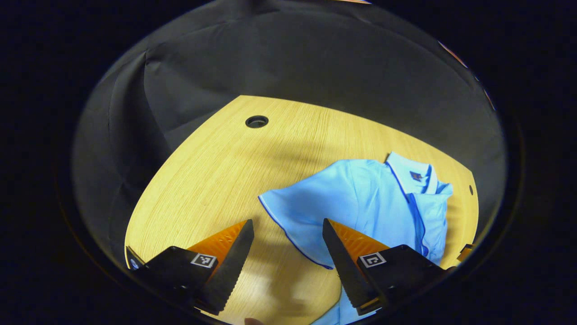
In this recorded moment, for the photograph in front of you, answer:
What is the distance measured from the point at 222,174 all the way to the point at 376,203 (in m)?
0.244

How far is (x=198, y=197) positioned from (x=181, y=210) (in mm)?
40

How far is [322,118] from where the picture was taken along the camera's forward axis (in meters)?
0.316

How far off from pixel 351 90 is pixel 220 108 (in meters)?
0.361

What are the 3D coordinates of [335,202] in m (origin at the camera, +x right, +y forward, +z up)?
(0.065, 0.186, -0.057)

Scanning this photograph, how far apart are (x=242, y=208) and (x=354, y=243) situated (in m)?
0.143

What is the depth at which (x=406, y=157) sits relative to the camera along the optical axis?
24.7 centimetres

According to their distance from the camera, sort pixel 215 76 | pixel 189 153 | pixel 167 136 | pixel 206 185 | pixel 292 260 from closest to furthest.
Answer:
pixel 292 260 → pixel 206 185 → pixel 189 153 → pixel 215 76 → pixel 167 136

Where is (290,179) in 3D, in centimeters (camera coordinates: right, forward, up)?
(0.4, 21.1, -2.2)

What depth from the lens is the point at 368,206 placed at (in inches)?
7.06

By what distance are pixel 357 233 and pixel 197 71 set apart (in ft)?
1.588

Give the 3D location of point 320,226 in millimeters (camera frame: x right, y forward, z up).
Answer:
(40, 165, -86)

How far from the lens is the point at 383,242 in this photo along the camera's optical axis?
139mm

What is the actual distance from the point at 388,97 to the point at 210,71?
0.449 metres

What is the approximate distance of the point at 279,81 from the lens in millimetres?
297

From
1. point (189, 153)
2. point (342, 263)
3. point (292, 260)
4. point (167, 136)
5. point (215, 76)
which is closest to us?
point (342, 263)

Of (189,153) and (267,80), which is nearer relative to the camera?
(189,153)

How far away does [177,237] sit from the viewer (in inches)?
5.36

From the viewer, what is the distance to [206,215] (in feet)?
0.544

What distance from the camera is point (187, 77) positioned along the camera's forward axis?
9.57 inches

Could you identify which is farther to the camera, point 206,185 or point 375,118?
point 375,118

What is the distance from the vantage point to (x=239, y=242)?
0.330 feet

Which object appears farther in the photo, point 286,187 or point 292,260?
point 286,187
